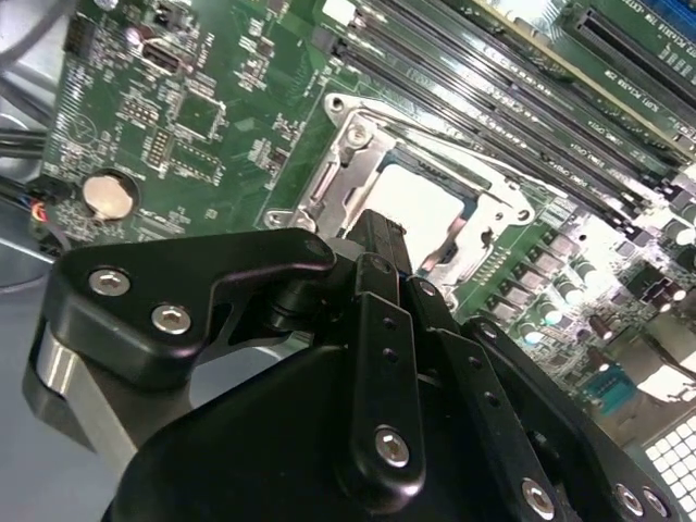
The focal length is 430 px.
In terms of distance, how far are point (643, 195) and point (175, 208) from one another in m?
0.199

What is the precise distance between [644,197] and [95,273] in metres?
0.198

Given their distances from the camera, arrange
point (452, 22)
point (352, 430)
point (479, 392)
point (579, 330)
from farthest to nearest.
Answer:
point (579, 330) > point (452, 22) > point (479, 392) > point (352, 430)

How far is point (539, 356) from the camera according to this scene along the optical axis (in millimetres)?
234

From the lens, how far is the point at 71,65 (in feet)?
0.529

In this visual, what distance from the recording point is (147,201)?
188 millimetres

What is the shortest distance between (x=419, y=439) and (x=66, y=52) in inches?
7.14

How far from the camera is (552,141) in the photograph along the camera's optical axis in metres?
0.174

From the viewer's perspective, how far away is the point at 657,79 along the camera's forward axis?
0.159m

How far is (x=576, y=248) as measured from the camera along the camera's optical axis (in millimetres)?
200

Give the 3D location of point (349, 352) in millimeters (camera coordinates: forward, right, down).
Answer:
(84, 1, 18)

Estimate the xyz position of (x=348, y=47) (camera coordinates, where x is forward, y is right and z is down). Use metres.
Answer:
(0.155, 0.001, -0.077)

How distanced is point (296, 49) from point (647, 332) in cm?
21.7

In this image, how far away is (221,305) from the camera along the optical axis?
0.093 metres

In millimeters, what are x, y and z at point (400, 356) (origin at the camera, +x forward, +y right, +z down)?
(84, 11, 19)

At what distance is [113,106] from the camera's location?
0.553ft

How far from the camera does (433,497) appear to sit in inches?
2.59

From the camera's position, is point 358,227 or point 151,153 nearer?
point 358,227

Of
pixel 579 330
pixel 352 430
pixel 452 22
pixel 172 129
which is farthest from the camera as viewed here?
pixel 579 330

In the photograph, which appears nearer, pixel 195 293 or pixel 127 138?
pixel 195 293

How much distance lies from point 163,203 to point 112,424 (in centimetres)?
14.2

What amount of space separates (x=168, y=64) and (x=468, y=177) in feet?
0.402
